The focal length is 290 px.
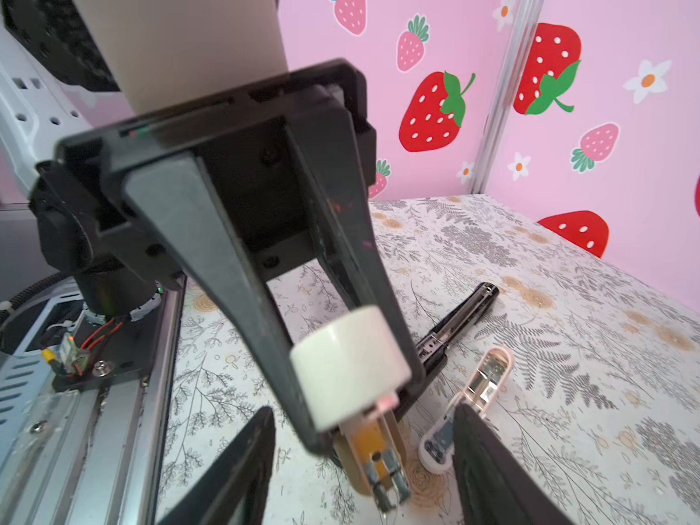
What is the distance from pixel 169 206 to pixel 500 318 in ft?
1.332

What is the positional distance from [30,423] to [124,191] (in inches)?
11.25

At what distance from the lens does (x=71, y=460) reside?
228 millimetres

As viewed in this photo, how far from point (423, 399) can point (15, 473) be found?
1.017 feet

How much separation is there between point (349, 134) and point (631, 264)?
2.276 ft

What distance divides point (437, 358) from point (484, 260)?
264 millimetres

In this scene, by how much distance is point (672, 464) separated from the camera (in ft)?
0.814

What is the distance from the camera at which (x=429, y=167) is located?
77.1 cm

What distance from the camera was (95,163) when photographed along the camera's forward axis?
94 mm

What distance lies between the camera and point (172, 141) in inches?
3.37

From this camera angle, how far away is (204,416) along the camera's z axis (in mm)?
261

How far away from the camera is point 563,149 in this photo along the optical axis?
24.42 inches

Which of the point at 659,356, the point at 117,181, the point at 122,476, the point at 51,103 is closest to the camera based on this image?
the point at 117,181

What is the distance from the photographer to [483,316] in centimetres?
38.7

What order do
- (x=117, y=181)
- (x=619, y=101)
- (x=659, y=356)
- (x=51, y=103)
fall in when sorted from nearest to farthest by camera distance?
(x=117, y=181), (x=51, y=103), (x=659, y=356), (x=619, y=101)

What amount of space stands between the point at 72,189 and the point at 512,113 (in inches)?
34.41

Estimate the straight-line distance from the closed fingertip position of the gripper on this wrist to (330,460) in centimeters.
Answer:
17.2

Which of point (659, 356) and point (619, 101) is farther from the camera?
point (619, 101)

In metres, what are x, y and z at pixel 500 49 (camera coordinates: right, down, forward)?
(0.359, -0.475, 0.670)

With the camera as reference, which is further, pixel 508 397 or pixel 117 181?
pixel 508 397

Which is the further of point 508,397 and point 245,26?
point 508,397

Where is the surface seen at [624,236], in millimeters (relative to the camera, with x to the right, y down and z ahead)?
(526, -47, 535)

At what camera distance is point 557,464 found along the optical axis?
243 millimetres

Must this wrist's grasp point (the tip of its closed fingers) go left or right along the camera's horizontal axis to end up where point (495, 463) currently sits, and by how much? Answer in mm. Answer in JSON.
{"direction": "right", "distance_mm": 30}

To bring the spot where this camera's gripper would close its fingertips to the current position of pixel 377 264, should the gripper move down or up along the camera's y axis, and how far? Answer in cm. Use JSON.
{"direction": "up", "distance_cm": 4.8}

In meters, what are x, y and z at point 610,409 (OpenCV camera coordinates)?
(0.264, 0.139, 0.287)

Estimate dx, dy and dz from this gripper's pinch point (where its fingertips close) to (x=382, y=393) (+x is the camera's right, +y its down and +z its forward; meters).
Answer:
(0.002, -0.026, -0.041)
